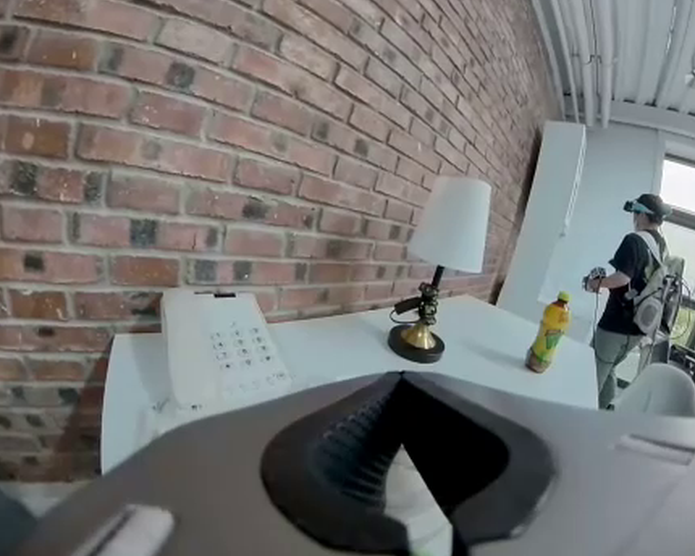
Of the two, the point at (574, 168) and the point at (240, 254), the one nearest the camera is the point at (240, 254).
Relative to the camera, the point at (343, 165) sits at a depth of 49.2 cm.
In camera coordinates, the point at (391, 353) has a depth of 50.3 cm.
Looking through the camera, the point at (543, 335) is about 46.3 cm away.
